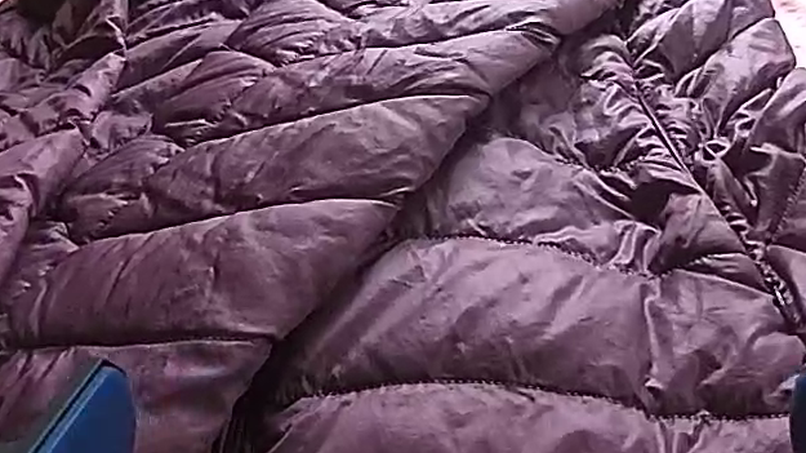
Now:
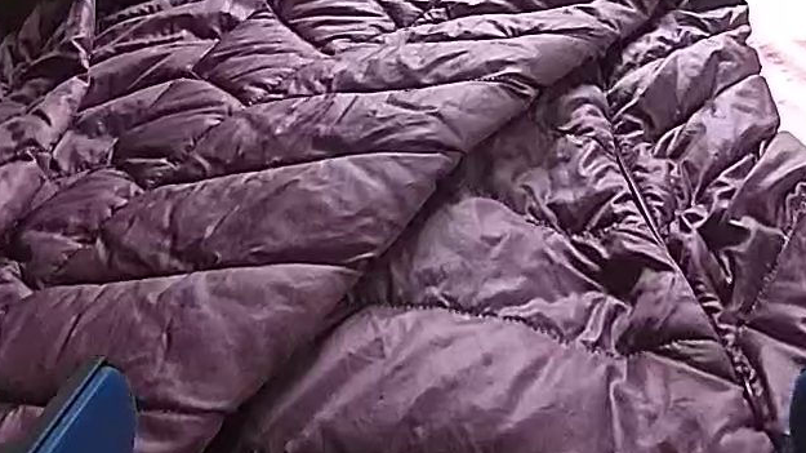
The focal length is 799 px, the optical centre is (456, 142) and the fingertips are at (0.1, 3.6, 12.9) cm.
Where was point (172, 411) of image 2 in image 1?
[222, 337]
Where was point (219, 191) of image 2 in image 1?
[258, 141]
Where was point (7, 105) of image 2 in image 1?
[45, 86]
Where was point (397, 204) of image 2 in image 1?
[430, 142]
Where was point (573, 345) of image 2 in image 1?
[606, 267]
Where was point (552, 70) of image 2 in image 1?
[572, 20]
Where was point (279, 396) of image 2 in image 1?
[324, 326]
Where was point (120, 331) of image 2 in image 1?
[168, 269]
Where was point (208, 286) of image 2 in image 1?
[252, 222]
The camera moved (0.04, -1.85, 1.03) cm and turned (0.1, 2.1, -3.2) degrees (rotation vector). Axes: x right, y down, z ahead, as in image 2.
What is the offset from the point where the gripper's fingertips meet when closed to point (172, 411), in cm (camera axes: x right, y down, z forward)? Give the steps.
Same point in image 1: (222, 337)
Lens distortion: too large to triangulate
Depth ≈ 16.9 cm
Right of the camera ≈ -6.6 cm
Down from the camera ≈ 6.2 cm
From the fingertips = (right, down, depth) - fingertips = (-6.6, 6.2, 16.9) - (0.1, 3.6, 12.9) = (-6.7, 2.6, 4.0) cm
Between the fingers? no
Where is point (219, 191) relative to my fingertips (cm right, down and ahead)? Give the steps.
Same point in image 1: (258, 141)
Lens distortion: small
Without the rotation = (258, 141) rotated by (-0.1, -2.1, 3.2) degrees = (227, 130)
Parallax in y = 130 - 191 = -61 px
Pixels from centre = 130 - 142 = -12 px
Depth = (focal length · move down - pixels from centre · move ahead) / parallax = (799 · (-1.85) - (-12) · 1.03) / (-61) = (-1478.15 - (-12.36)) / (-61) = -1465.79 / (-61) = 24.0 cm
Right of the camera ≈ -7.4 cm
Down from the camera ≈ 1.5 cm
From the fingertips = (right, down, depth) - fingertips = (-7.4, 1.5, 24.0) - (0.1, 3.6, 12.9) = (-7.5, -2.1, 11.1) cm
Between the fingers? no
